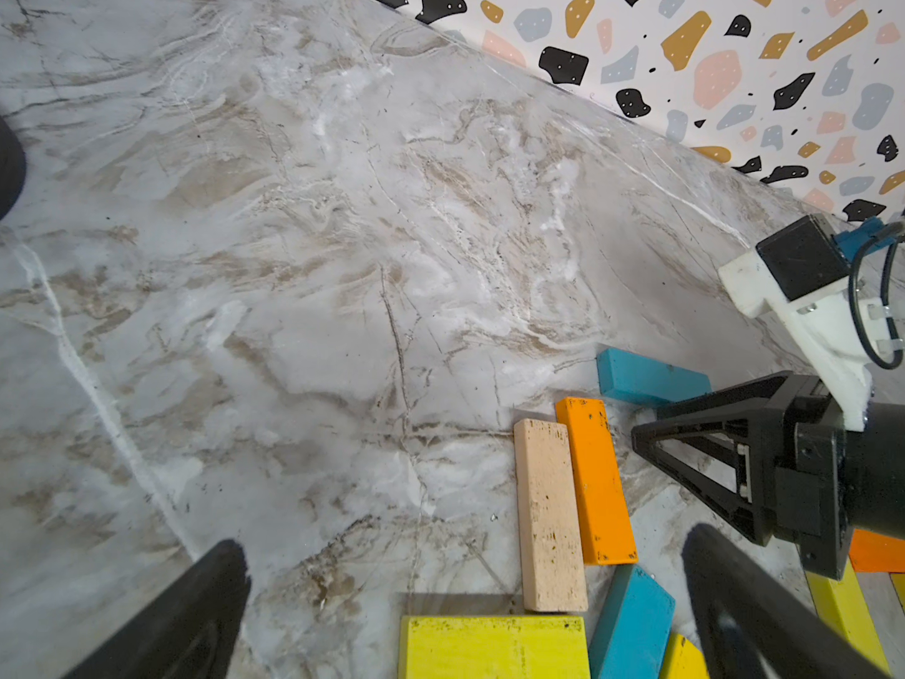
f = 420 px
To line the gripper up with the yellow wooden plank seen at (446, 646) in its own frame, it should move 0.1 cm left and 11.2 cm down.
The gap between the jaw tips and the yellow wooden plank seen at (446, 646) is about 11.9 cm.
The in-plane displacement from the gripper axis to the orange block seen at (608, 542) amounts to 8.7 cm right and 11.8 cm down.
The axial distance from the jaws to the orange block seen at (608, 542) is 9.1 cm.
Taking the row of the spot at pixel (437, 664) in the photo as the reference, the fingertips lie above it.
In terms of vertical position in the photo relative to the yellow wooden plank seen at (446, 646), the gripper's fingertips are further up.
